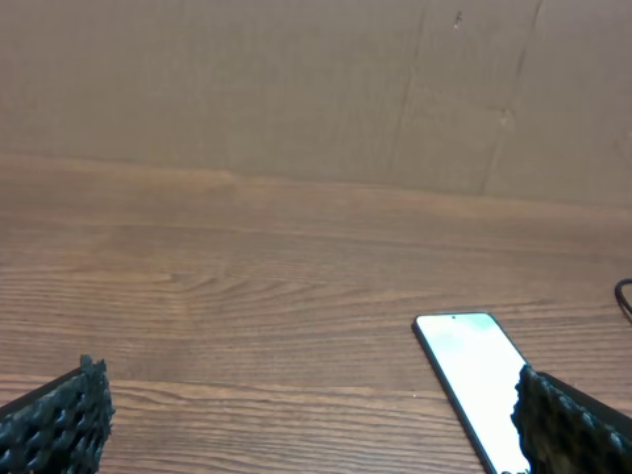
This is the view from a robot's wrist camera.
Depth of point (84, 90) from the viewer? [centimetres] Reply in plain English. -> Approximately 55.5 cm.
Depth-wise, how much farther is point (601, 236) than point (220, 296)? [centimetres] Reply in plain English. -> Roughly 18.9 cm farther from the camera.
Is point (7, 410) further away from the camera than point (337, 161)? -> No
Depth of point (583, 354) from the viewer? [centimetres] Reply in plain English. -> The depth is 36.0 cm.
